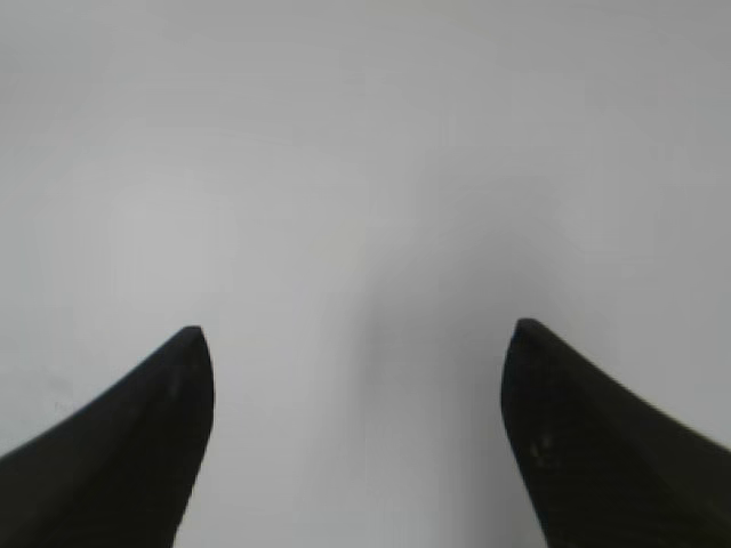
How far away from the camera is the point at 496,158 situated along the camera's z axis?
314 millimetres

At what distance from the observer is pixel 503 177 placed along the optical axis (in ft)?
1.034

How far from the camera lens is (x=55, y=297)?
0.291 m

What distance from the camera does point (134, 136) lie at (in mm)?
292

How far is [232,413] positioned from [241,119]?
15.8cm

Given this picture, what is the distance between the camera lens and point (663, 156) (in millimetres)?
325

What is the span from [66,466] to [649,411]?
0.268ft

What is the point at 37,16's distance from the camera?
0.285 metres

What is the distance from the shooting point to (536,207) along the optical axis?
318 mm

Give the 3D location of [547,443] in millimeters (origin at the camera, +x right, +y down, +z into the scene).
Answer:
(32, 34, 100)

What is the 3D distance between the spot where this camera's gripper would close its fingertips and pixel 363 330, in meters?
0.190

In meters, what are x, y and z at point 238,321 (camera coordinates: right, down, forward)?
(-0.070, 0.037, 0.302)

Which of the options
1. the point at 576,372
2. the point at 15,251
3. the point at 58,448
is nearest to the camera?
the point at 58,448

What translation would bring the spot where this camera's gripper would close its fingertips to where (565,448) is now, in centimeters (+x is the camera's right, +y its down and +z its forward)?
(3.4, 0.7, -2.8)

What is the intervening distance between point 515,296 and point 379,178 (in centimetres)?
10.2

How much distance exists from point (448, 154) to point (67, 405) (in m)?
0.242

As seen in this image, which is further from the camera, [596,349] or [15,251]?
[596,349]

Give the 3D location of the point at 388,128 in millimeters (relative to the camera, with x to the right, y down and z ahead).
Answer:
(12, -68, 307)

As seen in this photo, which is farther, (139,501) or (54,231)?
(54,231)

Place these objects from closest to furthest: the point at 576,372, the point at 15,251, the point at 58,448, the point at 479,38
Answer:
the point at 58,448 → the point at 576,372 → the point at 15,251 → the point at 479,38

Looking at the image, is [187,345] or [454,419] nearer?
[187,345]

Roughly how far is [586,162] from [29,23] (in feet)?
0.998

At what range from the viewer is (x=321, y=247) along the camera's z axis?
30.5cm

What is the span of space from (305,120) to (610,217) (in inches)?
7.14

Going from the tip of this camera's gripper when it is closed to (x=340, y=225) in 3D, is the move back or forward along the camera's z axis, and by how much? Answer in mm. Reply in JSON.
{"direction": "forward", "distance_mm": 185}

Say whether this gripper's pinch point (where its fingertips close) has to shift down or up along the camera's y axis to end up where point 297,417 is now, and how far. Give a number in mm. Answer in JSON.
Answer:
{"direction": "down", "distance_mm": 65}

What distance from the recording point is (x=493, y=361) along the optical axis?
320mm
